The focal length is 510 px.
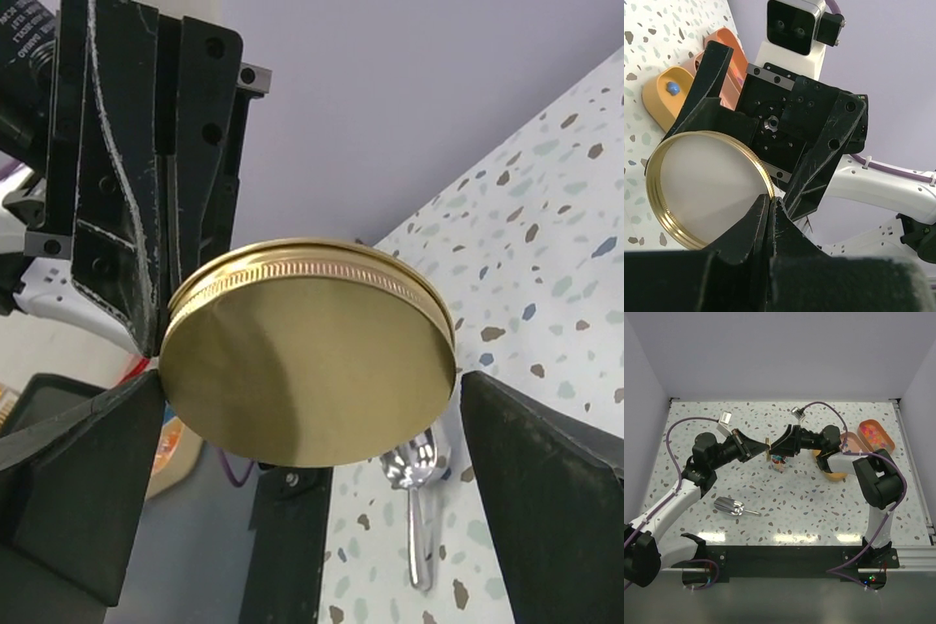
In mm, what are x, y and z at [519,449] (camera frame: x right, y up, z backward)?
(44, -29, -106)

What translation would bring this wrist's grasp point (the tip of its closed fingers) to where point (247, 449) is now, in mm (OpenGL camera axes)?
(-19, -21, -4)

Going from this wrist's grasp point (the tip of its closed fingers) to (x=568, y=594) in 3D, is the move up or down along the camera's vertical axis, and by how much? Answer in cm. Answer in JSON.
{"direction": "down", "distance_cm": 2.8}

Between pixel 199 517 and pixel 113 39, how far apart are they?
2.045 ft

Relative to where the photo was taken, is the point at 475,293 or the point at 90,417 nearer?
the point at 90,417

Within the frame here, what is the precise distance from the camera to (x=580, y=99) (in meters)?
0.522

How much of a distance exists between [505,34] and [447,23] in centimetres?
6.4

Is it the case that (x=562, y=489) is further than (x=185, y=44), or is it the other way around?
(x=185, y=44)

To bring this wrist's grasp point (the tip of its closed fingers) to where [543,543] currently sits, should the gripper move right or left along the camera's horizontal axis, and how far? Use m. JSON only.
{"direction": "right", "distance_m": 0.044}

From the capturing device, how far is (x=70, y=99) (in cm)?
18.0

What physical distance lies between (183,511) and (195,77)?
669 mm

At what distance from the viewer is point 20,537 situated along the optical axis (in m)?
0.077

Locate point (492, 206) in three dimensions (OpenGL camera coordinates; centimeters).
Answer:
(19.1, 11.1, -54.2)

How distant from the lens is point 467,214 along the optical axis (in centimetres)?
57.4

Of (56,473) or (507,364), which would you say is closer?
(56,473)

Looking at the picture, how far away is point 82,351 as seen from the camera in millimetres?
1792

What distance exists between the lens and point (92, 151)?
0.593 feet

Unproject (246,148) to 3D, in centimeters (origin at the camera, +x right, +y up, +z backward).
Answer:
(-8.7, 21.6, -68.2)

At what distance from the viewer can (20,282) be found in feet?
1.601

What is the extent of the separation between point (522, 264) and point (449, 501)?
0.710ft

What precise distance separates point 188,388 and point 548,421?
89 mm

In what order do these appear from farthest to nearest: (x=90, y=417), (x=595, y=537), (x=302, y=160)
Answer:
(x=302, y=160) > (x=90, y=417) > (x=595, y=537)

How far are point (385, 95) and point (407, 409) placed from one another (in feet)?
1.808

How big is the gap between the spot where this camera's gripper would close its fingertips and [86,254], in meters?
0.099

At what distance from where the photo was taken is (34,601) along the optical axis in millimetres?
82

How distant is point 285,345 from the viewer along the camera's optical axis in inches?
4.99

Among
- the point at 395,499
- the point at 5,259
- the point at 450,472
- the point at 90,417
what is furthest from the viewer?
the point at 5,259
